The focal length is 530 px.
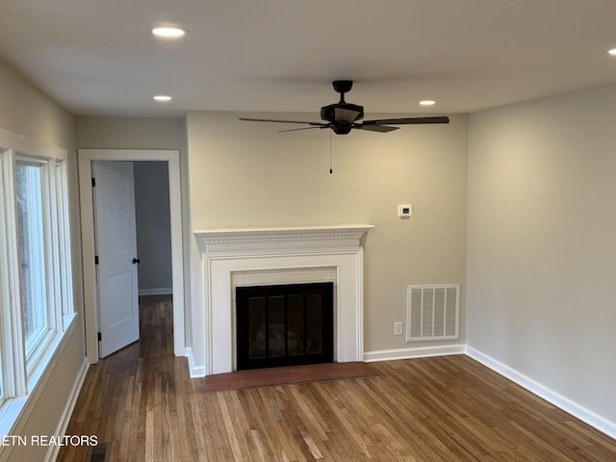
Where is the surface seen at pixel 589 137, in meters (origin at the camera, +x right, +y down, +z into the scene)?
(2.03, -0.68, 3.79)

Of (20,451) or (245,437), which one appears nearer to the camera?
(20,451)

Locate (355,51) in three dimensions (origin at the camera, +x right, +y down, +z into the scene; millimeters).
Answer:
(233, -879, 2574)

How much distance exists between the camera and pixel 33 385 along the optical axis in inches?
114

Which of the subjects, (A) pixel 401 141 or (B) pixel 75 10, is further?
(A) pixel 401 141

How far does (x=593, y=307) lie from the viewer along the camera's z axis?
12.5ft

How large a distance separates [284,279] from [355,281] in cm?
70

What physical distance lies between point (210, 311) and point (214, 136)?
159 centimetres

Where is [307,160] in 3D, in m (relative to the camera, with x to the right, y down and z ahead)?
(0.00, -0.67, 4.99)

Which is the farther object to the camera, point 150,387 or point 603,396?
point 150,387

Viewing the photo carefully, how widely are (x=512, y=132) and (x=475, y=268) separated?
1.40m

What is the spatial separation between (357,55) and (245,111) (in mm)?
2234

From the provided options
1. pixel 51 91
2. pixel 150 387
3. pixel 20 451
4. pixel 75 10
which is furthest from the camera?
pixel 150 387

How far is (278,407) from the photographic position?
13.7ft

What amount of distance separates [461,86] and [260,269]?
7.88ft

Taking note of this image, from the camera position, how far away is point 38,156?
3373mm

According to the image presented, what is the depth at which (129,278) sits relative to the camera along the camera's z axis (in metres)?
5.77

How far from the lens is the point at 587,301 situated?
3.85 meters

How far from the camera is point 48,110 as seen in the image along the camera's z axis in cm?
374

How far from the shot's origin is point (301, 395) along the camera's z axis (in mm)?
4414

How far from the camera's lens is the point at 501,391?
4469mm

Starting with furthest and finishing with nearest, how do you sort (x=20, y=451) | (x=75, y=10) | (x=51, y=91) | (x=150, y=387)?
(x=150, y=387), (x=51, y=91), (x=20, y=451), (x=75, y=10)

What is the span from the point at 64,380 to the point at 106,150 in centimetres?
220
